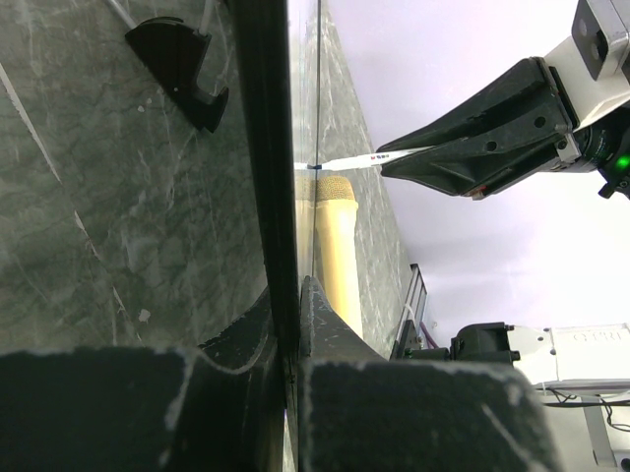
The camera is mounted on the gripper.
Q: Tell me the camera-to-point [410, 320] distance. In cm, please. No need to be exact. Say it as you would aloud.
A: sixty-six centimetres
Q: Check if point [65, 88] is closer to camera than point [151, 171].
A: yes
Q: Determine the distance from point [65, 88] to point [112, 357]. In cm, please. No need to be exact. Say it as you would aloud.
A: twenty centimetres
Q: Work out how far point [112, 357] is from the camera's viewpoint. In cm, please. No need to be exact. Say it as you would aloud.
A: three centimetres
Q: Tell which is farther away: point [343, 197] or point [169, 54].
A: point [343, 197]
